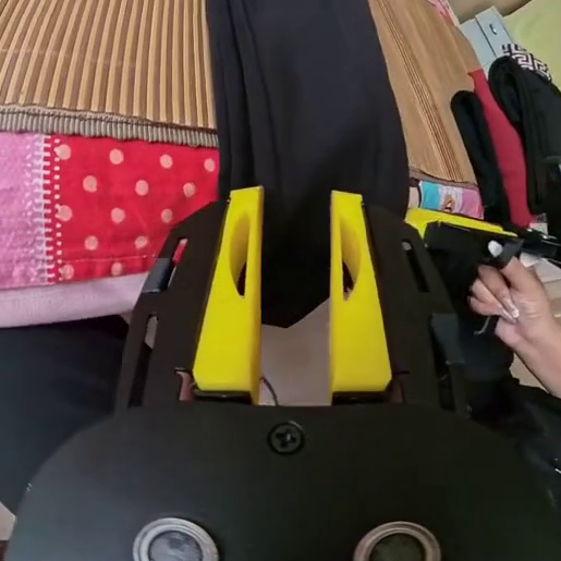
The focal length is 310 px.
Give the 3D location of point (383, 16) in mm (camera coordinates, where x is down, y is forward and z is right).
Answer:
(-525, 451, 211)

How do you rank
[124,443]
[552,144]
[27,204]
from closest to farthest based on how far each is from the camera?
[124,443] → [27,204] → [552,144]

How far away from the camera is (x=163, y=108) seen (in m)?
0.171

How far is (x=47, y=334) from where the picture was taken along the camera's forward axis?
156 millimetres

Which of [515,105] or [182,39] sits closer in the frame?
[182,39]

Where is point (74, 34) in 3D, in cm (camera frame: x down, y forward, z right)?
(-14.9, 13.4, -14.3)

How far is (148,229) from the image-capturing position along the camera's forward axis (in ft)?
0.600

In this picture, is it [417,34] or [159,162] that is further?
[417,34]

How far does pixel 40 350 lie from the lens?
14.9 centimetres

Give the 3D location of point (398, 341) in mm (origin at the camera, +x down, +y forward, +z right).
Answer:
(16, 74, 29)

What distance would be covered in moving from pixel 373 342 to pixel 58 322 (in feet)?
0.596

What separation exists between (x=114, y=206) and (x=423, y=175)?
0.398m

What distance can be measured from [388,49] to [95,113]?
51.6cm

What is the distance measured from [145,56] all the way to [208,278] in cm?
18.2

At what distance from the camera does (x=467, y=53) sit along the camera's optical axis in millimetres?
933

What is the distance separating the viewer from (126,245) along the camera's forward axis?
0.178m

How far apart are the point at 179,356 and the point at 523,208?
789 millimetres

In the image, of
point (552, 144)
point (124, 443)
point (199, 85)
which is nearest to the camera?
point (124, 443)

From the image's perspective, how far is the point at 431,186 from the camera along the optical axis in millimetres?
413

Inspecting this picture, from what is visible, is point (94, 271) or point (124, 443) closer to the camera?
point (124, 443)

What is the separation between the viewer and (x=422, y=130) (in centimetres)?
43.6

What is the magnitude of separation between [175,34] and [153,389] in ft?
0.779

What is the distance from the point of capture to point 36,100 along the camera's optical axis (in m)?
0.125
